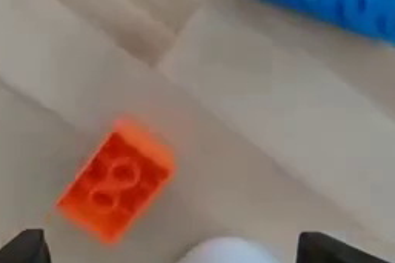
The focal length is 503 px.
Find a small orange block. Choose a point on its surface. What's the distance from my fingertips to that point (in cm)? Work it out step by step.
Where the fingertips would meet: at (181, 253), depth ≈ 10.9 cm
Small orange block: at (112, 179), depth ≈ 21.6 cm
Forward = object depth − fingertip depth = 21.6 − 10.9 = 10.7 cm
Right of the fingertips ≈ -1.9 cm
Down from the fingertips ≈ -1.4 cm
Distance = √(forward² + right² + down²) = √(10.7² + (-1.9)² + (-1.4)²) = 11.0 cm
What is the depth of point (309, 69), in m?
0.210
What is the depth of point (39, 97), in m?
0.227
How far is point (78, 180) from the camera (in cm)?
21.9
